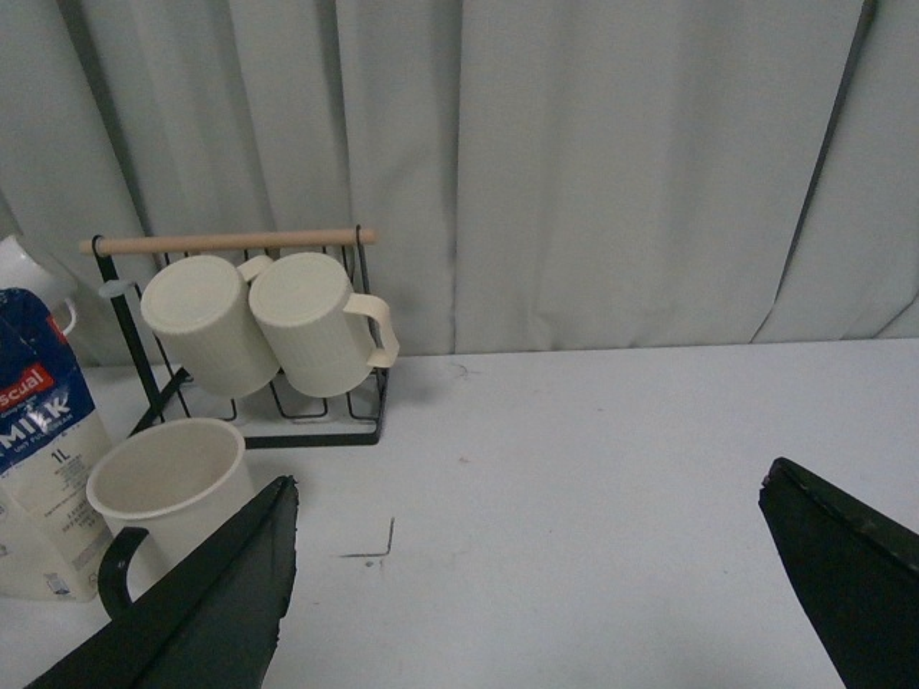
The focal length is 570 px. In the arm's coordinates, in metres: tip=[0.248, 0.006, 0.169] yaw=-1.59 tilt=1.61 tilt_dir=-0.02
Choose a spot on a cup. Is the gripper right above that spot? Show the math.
Cup: at (165, 490)
Going straight down, the gripper lands: below the picture
Gap right in the picture ≈ -0.228 m
Gap up in the picture ≈ 0.239 m
Picture right, in the arm's axes = (cos(yaw), sin(yaw)) = (cos(-1.59), sin(-1.59)) = (-0.019, -1.000)
Picture up, in the arm's axes = (-sin(yaw), cos(yaw)) = (1.000, -0.019)
Move = gap right · picture right + gap up · picture up = -0.228 · (-0.019, -1.000) + 0.239 · (1.000, -0.019) = (0.243, 0.223) m
Goal = tip + move = (0.248, 0.006) + (0.243, 0.223) = (0.491, 0.229) m
Length of the move = √(0.243² + 0.223²) = 0.330 m
Lined up (within 0.02 m)? 0.330 ≥ 0.02, so no
